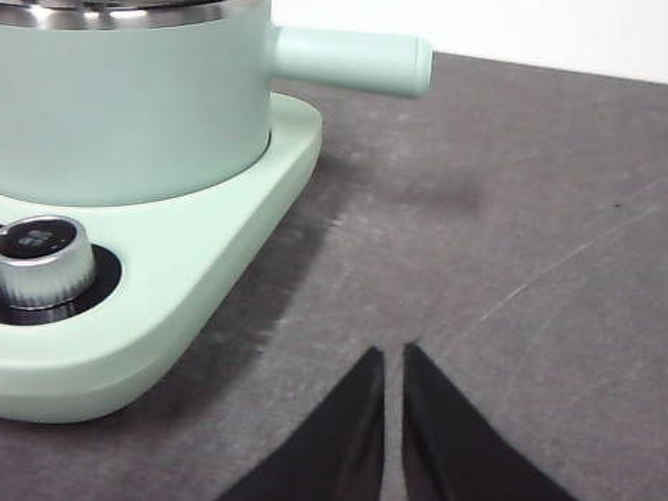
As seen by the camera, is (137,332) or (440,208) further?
(440,208)

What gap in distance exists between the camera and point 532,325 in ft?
1.068

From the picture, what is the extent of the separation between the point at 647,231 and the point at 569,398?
0.170m

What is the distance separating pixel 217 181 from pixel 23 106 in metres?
0.087

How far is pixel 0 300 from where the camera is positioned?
9.58 inches

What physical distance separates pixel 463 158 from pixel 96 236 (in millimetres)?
286

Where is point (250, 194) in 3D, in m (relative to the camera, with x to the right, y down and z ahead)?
(-0.040, -0.027, 0.314)

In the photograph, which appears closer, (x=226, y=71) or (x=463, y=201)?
(x=226, y=71)

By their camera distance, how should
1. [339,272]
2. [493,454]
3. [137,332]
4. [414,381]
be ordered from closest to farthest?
1. [493,454]
2. [414,381]
3. [137,332]
4. [339,272]

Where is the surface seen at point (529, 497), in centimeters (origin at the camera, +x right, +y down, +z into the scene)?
(2.2, 2.8, 7.4)

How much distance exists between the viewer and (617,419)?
0.909 feet

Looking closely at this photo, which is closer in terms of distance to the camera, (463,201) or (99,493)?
(99,493)

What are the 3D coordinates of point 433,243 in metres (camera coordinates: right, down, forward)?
(0.059, -0.004, 0.383)

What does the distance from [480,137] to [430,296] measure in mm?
216

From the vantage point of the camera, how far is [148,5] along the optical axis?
25.9 centimetres

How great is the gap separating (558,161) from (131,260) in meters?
0.338

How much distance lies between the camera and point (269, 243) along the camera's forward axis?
1.234ft

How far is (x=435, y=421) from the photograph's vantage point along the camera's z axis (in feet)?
0.302

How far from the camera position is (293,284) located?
34.5cm

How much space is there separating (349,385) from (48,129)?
0.222m

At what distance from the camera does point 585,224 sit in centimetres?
40.8

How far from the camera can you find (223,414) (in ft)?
0.904

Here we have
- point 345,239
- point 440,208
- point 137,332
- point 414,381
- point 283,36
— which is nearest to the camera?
point 414,381
